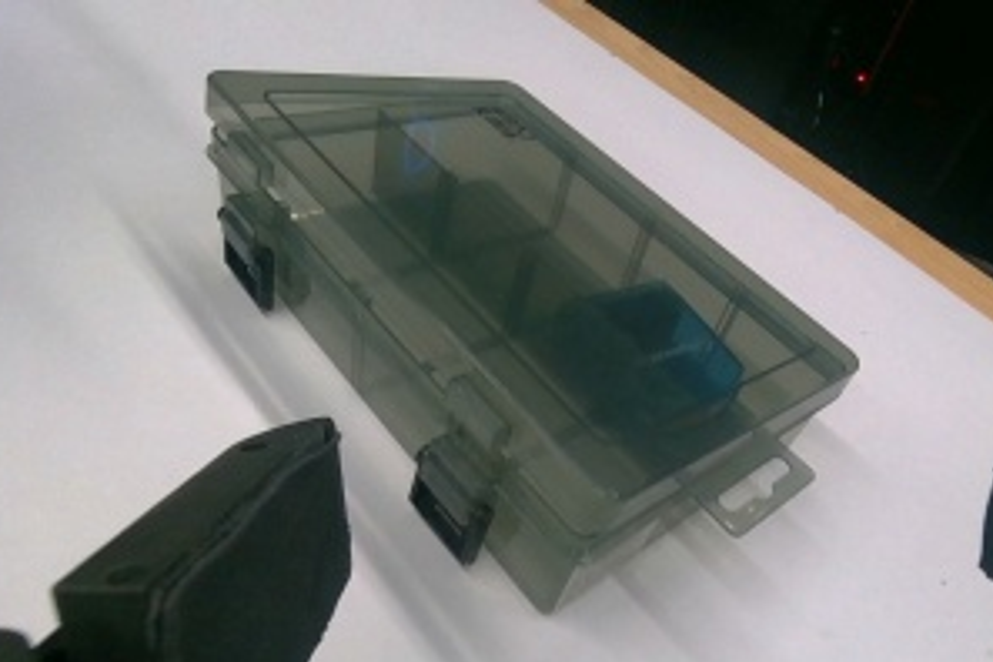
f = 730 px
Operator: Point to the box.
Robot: x=506, y=315
